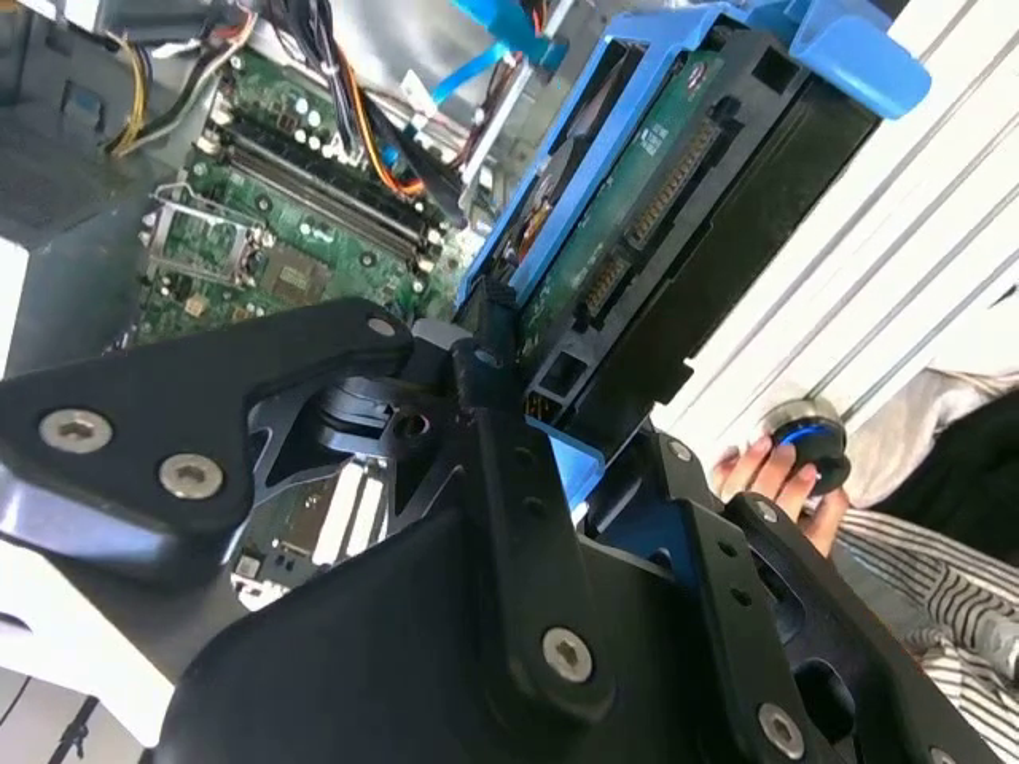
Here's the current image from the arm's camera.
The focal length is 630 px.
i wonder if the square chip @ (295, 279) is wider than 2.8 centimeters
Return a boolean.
true
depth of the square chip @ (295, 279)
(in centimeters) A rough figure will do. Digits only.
44
